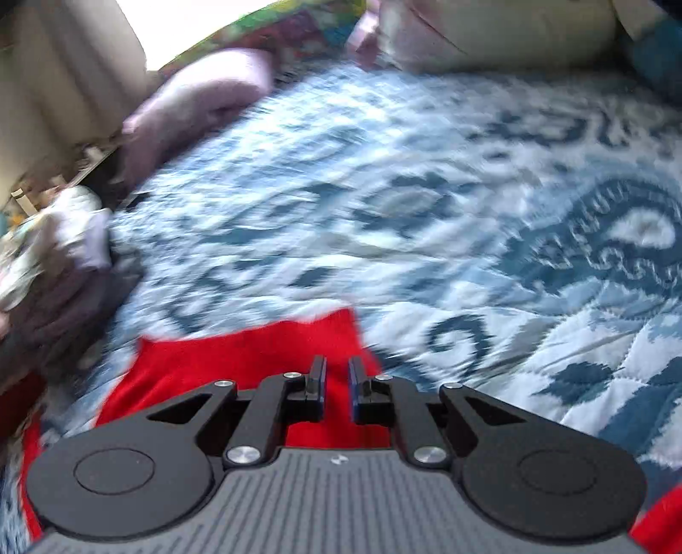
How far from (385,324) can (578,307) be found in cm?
12.3

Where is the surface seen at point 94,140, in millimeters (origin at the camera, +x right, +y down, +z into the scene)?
(-1420, -858, 1292)

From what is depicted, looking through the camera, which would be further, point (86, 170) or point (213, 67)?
point (86, 170)

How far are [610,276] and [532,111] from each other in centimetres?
28.7

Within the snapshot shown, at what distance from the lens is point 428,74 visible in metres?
0.554

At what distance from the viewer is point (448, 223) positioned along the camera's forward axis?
9.26 inches

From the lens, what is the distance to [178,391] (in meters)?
0.200

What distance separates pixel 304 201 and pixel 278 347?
19.5 centimetres

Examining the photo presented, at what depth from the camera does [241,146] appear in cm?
62.3

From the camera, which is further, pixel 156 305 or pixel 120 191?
pixel 120 191

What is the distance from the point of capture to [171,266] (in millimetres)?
357

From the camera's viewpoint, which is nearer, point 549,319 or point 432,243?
point 549,319

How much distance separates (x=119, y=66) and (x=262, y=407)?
6.082 feet

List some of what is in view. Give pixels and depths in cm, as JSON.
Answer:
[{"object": "lilac pillow", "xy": [196, 98], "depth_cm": 83.7}]

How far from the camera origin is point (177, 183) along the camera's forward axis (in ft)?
2.162

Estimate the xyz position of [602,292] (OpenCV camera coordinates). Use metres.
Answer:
(0.164, 0.004, 0.146)

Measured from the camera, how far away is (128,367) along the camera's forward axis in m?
0.261

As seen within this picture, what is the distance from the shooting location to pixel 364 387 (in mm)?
96
